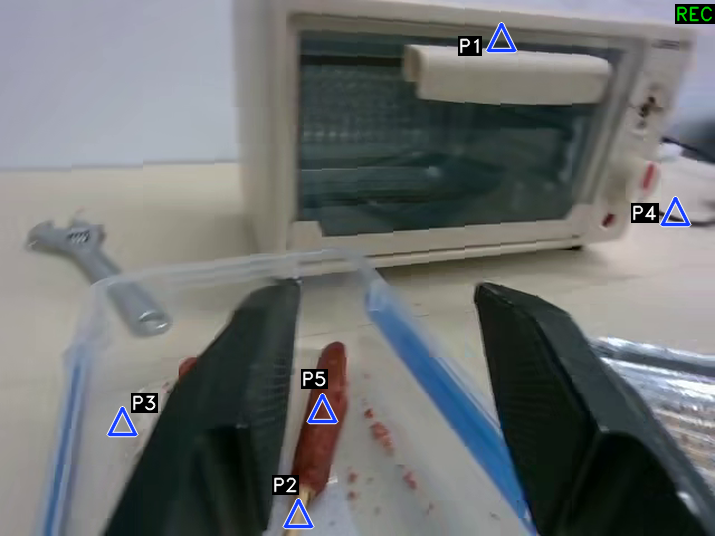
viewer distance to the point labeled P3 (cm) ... 19.5
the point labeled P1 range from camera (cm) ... 26.4
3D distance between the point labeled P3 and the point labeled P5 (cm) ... 9.1
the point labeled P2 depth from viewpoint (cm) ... 16.6
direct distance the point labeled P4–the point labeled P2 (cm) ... 56.9
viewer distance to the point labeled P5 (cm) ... 19.1
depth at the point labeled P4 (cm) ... 52.6
